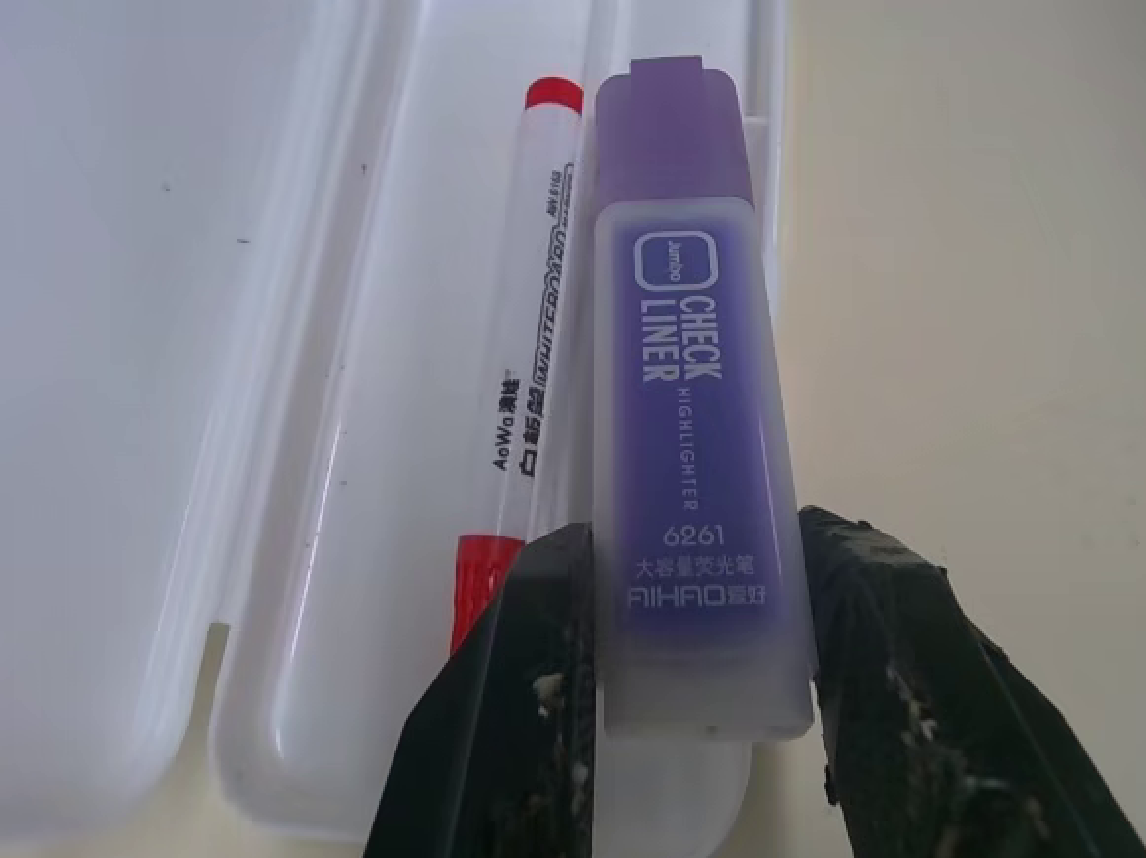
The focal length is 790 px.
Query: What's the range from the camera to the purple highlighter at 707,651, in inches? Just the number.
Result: 3.5
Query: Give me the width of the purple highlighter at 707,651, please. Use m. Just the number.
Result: 0.024
